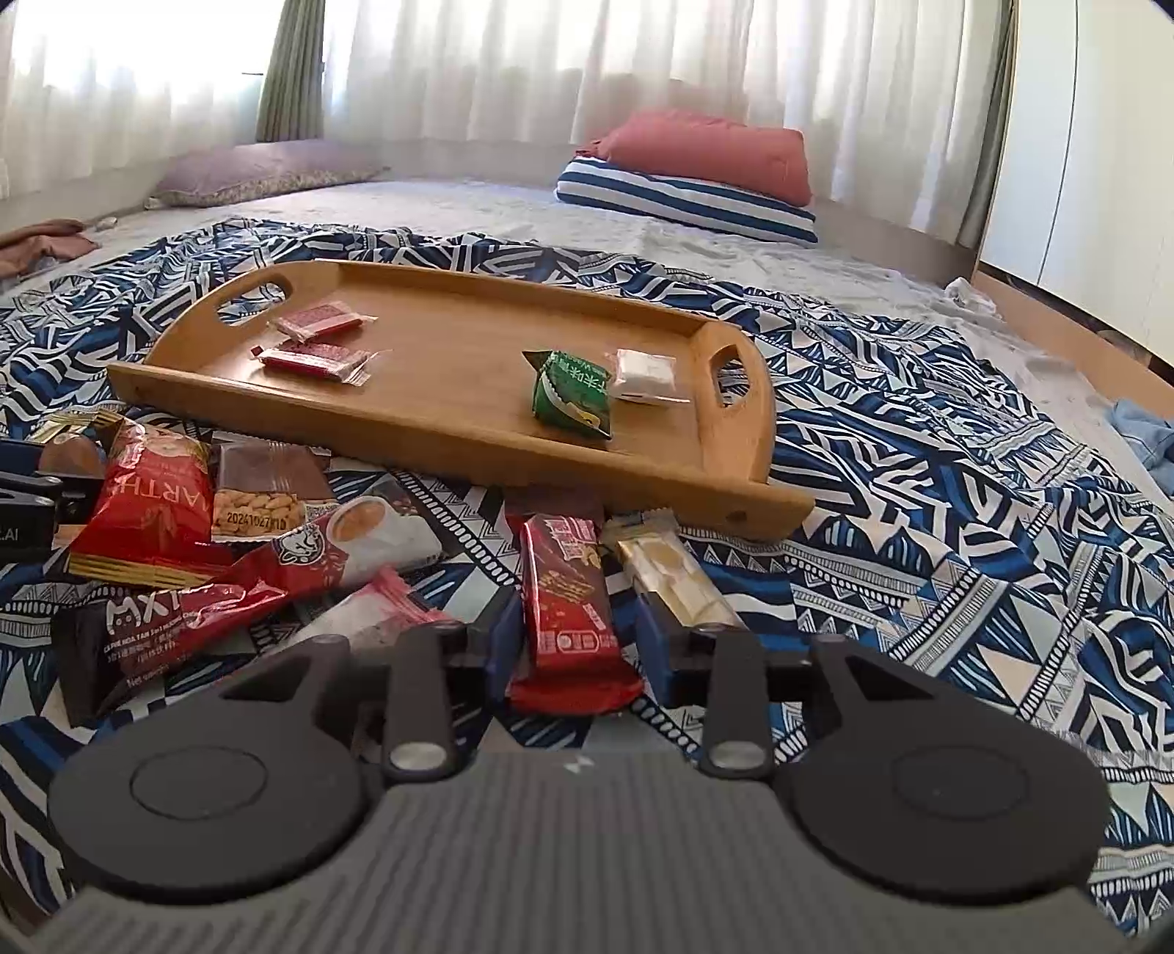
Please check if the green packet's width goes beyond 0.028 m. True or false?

true

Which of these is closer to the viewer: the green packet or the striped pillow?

the green packet

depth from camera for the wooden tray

0.305 m

